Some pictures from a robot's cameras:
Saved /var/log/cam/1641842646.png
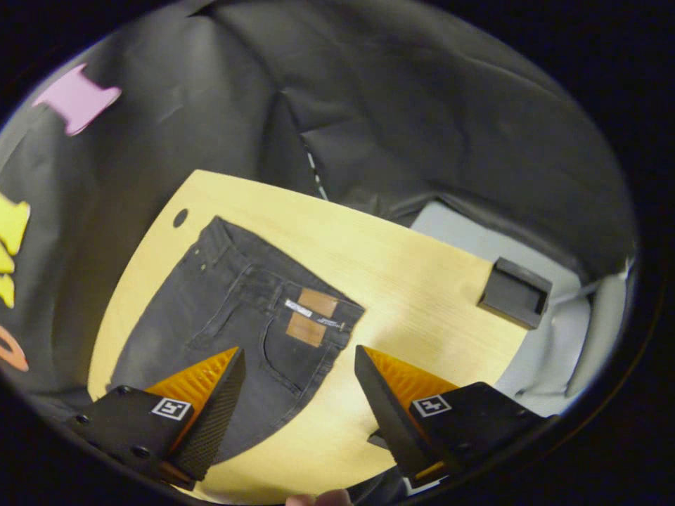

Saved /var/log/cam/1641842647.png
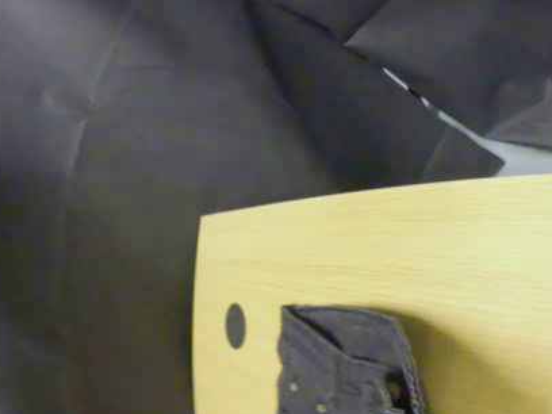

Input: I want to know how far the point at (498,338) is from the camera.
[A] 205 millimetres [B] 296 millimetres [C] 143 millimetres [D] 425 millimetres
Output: A
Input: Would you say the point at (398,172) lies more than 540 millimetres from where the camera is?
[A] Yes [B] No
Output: A
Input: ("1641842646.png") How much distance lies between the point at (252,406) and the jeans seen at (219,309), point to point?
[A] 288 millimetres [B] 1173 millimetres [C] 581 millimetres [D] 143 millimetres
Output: D
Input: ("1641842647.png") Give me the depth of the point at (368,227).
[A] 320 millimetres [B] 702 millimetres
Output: A
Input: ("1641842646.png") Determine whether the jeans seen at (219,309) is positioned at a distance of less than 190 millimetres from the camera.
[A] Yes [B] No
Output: B
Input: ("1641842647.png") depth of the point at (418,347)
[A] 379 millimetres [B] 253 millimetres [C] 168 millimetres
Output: B
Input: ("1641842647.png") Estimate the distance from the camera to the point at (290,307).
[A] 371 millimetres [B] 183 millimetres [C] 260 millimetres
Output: A
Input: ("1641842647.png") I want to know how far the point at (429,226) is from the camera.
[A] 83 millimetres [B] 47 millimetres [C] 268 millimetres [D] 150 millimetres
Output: C
